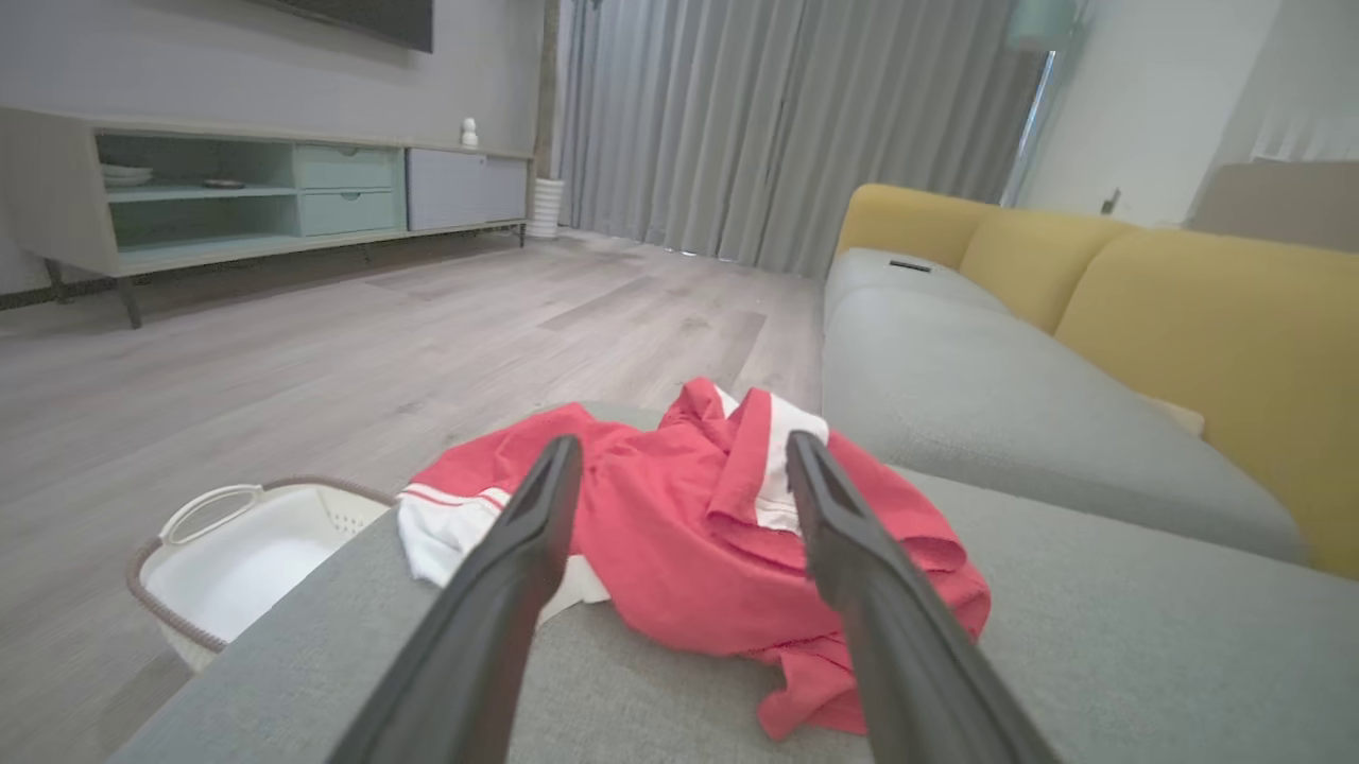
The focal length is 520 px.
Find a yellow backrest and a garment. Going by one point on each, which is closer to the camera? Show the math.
Yellow backrest: at (1210, 316), depth ≈ 93.1 cm
Garment: at (686, 539), depth ≈ 24.9 cm
Compare the depths: 24.9 < 93.1
Closer: garment
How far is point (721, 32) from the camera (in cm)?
330.1
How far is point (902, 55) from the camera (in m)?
3.125
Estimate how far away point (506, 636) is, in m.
0.070
